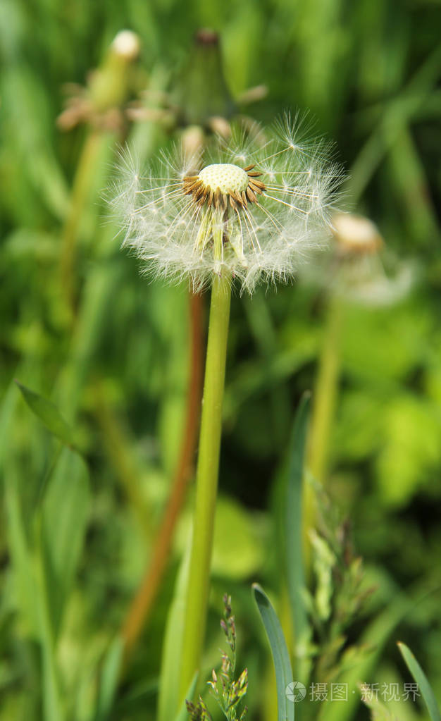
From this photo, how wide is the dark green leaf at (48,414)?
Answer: 0.004 metres wide.
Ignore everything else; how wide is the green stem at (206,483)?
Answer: 0.004 metres, roughly.
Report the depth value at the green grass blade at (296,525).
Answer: I'd say 0.229 metres.
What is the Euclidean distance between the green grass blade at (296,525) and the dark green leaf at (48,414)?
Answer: Looks like 0.060 metres.
